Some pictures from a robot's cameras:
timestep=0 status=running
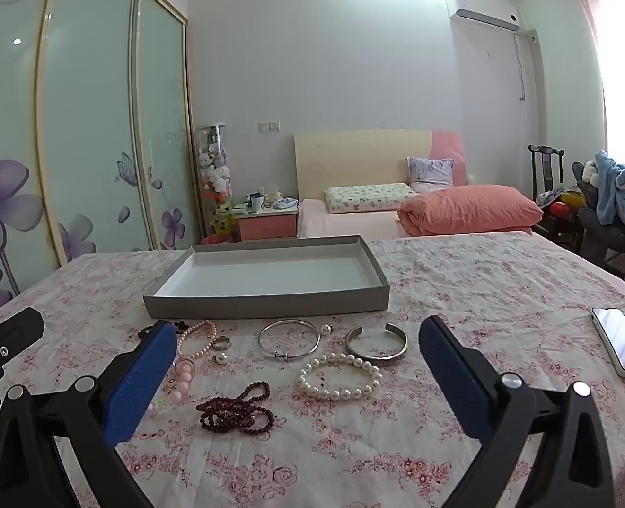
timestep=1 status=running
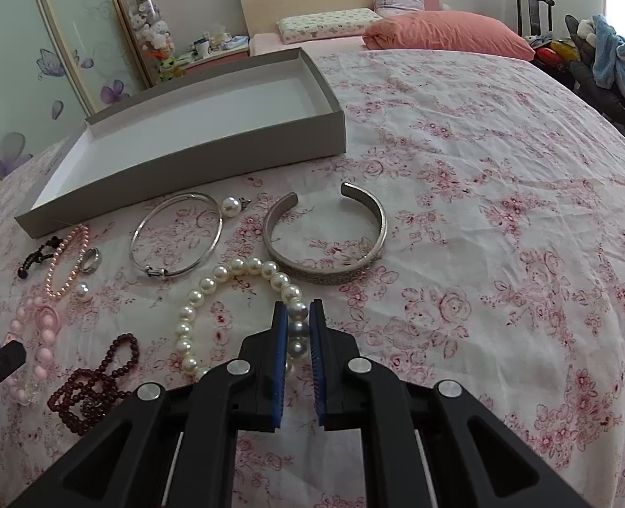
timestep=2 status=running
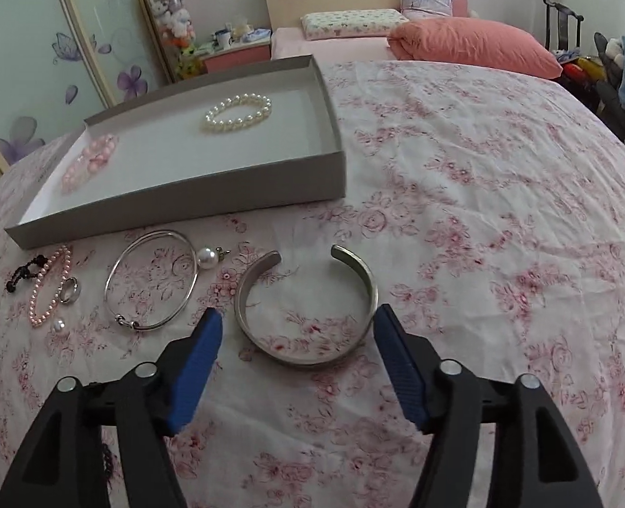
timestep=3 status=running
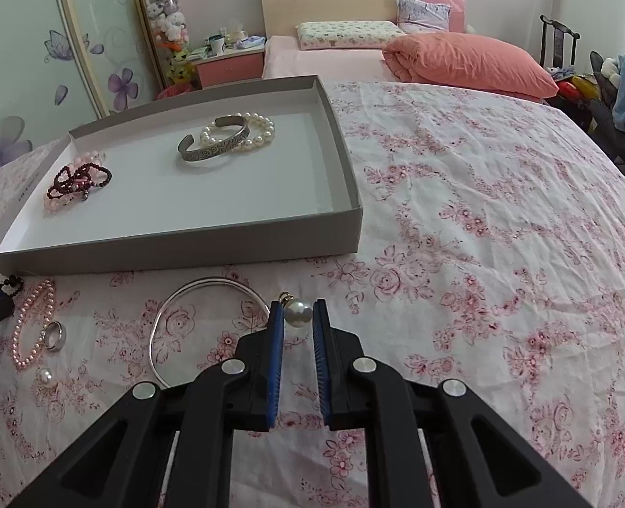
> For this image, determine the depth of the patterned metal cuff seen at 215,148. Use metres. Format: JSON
{"result_m": 0.214}
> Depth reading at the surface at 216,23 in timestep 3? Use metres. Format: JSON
{"result_m": 1.489}
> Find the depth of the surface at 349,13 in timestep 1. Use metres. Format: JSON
{"result_m": 1.421}
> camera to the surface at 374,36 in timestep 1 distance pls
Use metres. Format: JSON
{"result_m": 1.079}
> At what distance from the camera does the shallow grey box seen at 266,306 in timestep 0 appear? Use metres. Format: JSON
{"result_m": 0.347}
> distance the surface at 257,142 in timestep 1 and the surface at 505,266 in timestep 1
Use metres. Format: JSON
{"result_m": 0.166}
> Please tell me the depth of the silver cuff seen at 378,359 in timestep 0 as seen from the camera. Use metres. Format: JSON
{"result_m": 0.265}
